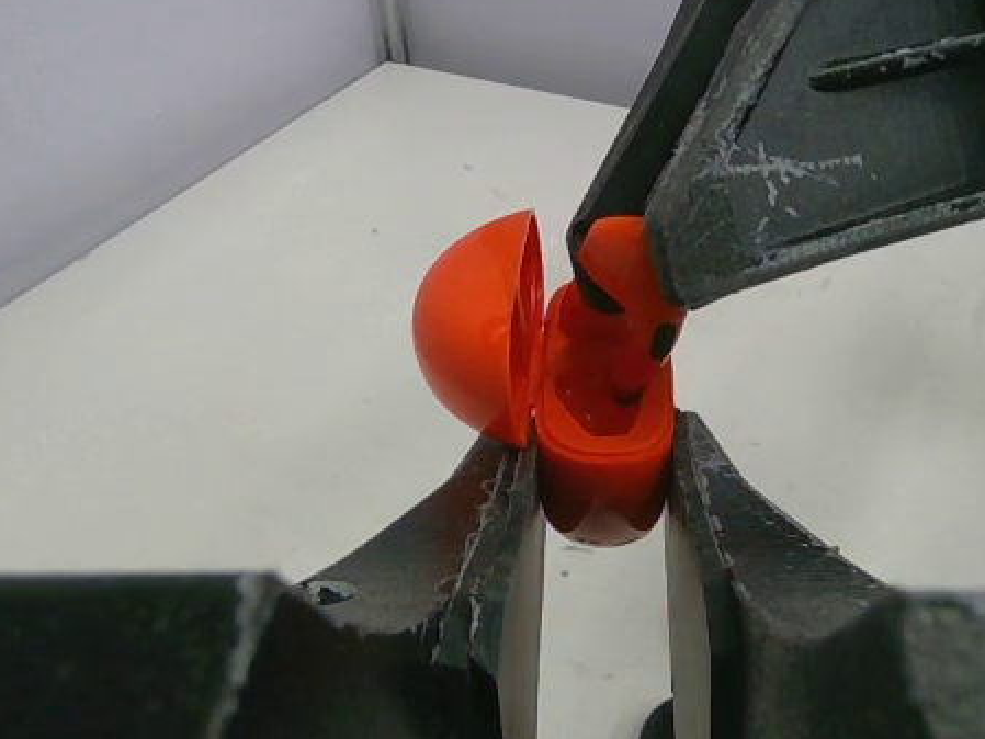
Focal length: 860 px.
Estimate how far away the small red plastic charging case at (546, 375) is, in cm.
12.6
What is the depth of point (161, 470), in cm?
49.8
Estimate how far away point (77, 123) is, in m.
0.657
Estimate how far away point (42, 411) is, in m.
0.535
